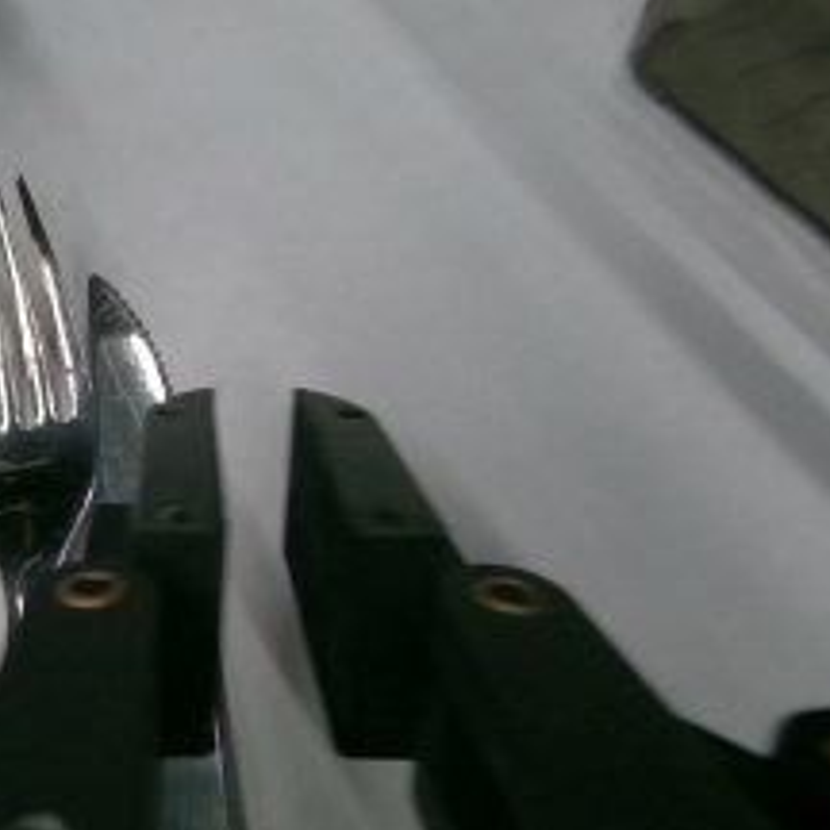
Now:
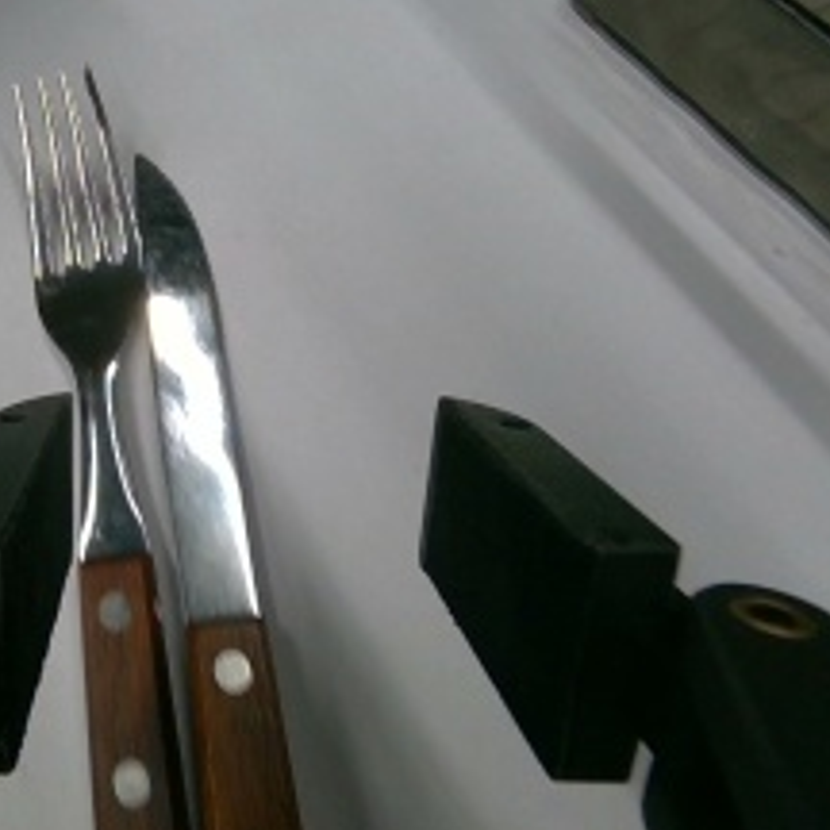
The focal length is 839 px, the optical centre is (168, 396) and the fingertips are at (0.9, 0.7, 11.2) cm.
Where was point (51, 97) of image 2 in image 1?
out of view
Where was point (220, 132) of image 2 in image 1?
[193, 246]
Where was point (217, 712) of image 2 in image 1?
out of view
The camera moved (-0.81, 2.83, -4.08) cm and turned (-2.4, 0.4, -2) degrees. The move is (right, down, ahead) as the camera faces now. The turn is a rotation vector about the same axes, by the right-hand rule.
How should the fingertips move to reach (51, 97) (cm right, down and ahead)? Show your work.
In image 1: out of view, so can't triangulate
Depth by eye ≈ 20.7 cm
Right of the camera = (x − centre x) × depth ÷ focal length = (51 − 168) × 20.7 ÷ 839 = -2.9 cm
Down from the camera = (y − centre y) × depth ÷ focal length = (97 − 396) × 20.7 ÷ 839 = -7.4 cm
From the fingertips = (right, down, depth) − fingertips = (-2.9, -7.4, 20.7) − (0.9, 0.7, 11.2) = (-3.8, -8.1, 9.5) cm
Would closing now pinch that exact spot? no
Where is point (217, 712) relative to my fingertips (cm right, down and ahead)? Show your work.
In image 1: out of view, so can't triangulate
Depth by eye ≈ 13.1 cm
Right of the camera = (x − centre x) × depth ÷ focal length = (217 − 168) × 13.1 ÷ 839 = 0.8 cm
Down from the camera = (y − centre y) × depth ÷ focal length = (712 − 396) × 13.1 ÷ 839 = 4.9 cm
From the fingertips = (right, down, depth) − fingertips = (0.8, 4.9, 13.1) − (0.9, 0.7, 11.2) = (-0.1, 4.2, 1.9) cm
Would closing now pinch that exact spot? no
